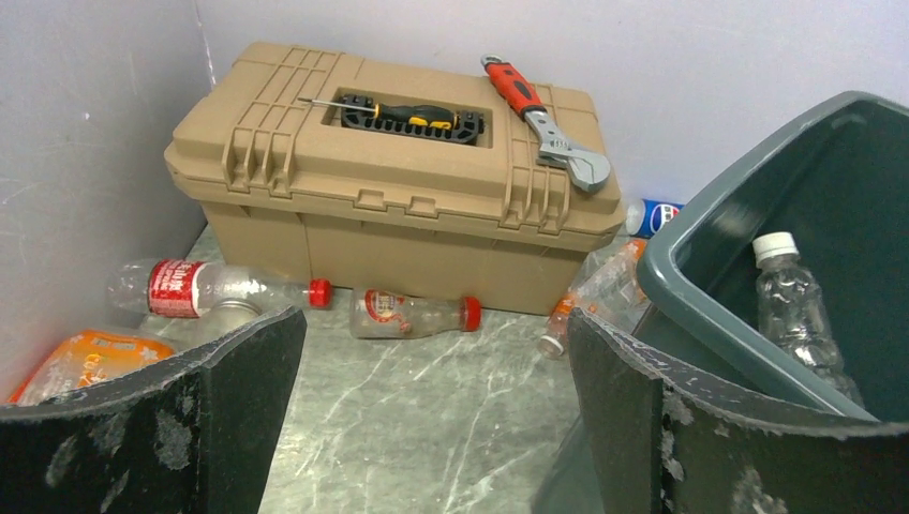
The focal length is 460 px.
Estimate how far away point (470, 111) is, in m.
0.498
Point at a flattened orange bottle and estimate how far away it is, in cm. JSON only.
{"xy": [91, 359], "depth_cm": 40.8}
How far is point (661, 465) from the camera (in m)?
0.081
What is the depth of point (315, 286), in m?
0.524
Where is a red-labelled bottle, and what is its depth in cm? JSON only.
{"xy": [188, 287], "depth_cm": 49.2}
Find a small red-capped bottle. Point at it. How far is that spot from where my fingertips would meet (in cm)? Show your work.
Where the fingertips would meet: pixel (434, 314), depth ≈ 14.9 cm
Small red-capped bottle: pixel (413, 314), depth ≈ 52.0 cm
Forward = object depth - fingertip depth = 52.0 - 14.9 = 37.1 cm
Right of the fingertips ≈ -3.9 cm
Down from the fingertips ≈ 4.3 cm
Distance = √(forward² + right² + down²) = √(37.1² + (-3.9)² + 4.3²) = 37.6 cm
